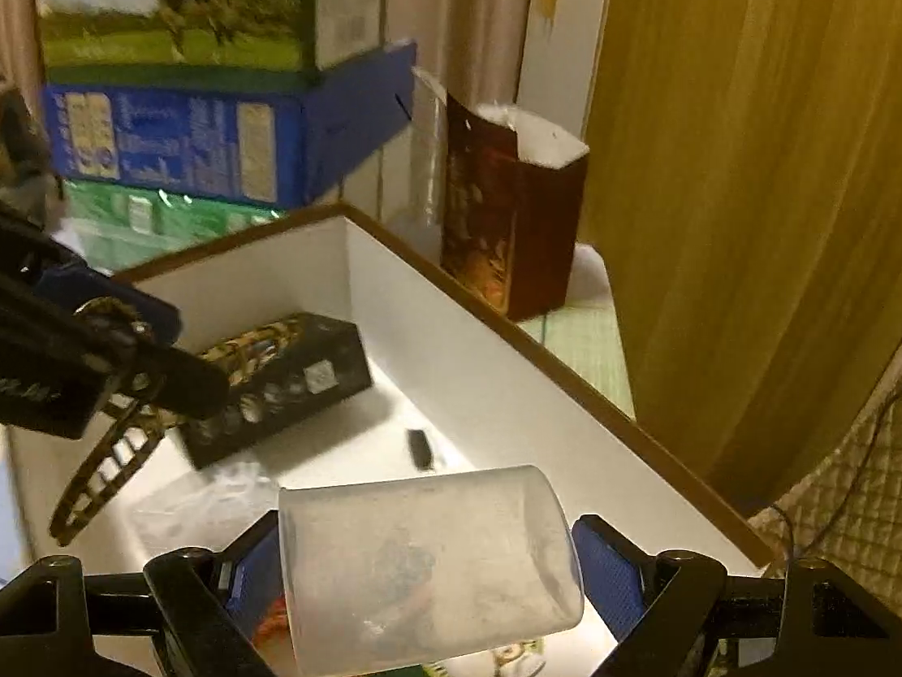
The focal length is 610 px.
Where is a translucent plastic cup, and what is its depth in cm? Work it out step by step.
Position in the image: (428, 582)
Opposite edges: (283, 589), (573, 545)
Apparent span = √((573 - 283)² + (589 - 545)²) = 293 px
True span ≈ 6.6 cm
Distance = focal length × true span / apparent span = 610 × 6.6 / 293 = 13.7 cm
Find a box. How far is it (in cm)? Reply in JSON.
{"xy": [517, 379], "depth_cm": 31.4}
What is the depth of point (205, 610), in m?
0.076
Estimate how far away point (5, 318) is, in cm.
9.9
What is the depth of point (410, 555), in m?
0.131
